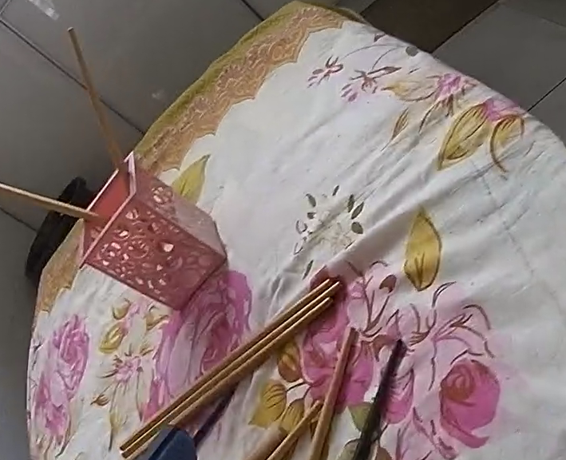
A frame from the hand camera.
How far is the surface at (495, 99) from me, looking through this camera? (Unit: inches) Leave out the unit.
11

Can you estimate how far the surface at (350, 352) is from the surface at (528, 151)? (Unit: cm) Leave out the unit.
15

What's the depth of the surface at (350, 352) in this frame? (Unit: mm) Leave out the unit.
263

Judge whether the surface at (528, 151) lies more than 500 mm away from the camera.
No.

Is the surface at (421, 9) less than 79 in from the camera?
Yes.

